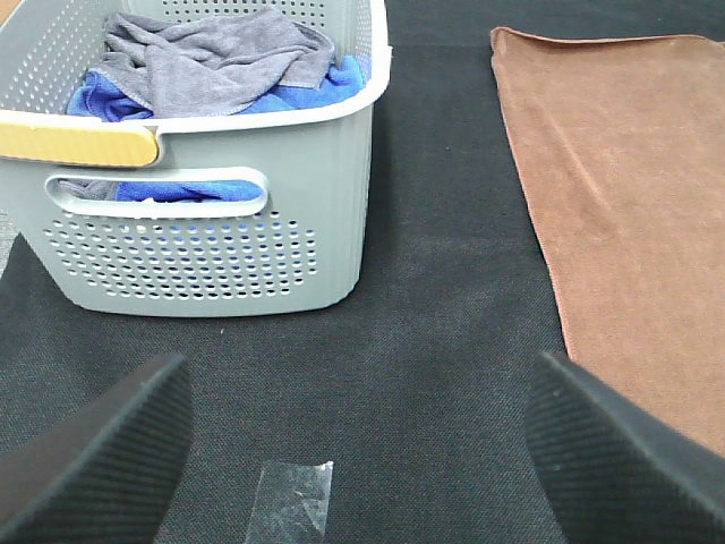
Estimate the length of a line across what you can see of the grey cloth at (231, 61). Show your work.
Real size ~ 22.5 cm
Edge pixels: (91, 68), (332, 57)
Size in pixels = sqrt((332 - 91)**2 + (68 - 57)**2) = 241 px
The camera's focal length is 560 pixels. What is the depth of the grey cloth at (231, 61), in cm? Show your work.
Depth = focal length * real size / size in pixels = 560 * 22.5 / 241 = 52.3 cm
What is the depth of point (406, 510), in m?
0.341
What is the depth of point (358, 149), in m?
0.326
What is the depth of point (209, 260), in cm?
36.6
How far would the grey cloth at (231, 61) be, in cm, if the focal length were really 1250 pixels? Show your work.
Depth = focal length * real size / size in pixels = 1250 * 22.5 / 241 = 116.7 cm
